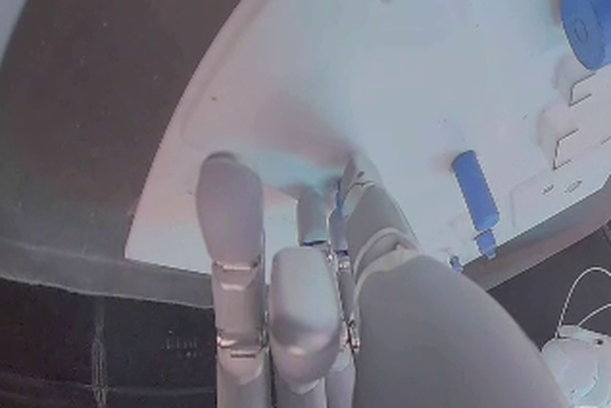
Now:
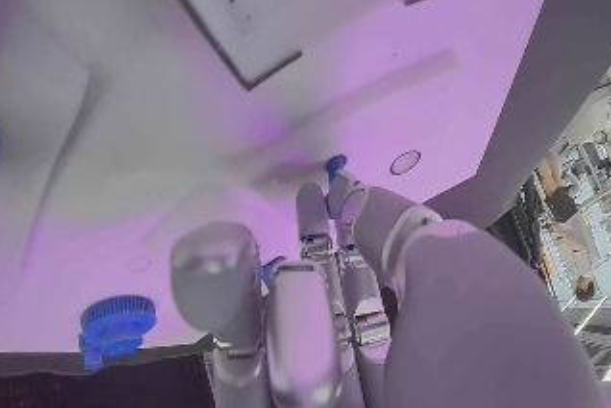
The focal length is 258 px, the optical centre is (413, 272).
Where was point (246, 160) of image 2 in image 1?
[516, 187]
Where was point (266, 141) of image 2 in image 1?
[527, 179]
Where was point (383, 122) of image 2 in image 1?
[569, 170]
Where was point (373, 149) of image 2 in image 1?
[561, 181]
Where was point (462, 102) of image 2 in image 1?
[602, 155]
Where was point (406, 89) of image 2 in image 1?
[582, 156]
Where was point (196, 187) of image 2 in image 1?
[491, 197]
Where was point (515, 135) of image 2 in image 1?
out of view
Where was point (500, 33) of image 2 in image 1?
out of view
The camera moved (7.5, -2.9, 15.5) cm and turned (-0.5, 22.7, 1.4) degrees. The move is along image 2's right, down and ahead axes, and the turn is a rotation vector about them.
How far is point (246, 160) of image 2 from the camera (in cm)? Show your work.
Same point in image 1: (516, 187)
Lens distortion: too large to triangulate
Depth by eye ≈ 9.7 cm
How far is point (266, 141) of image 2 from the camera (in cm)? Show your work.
Same point in image 1: (527, 179)
Lens distortion: too large to triangulate
Depth by eye ≈ 9.5 cm
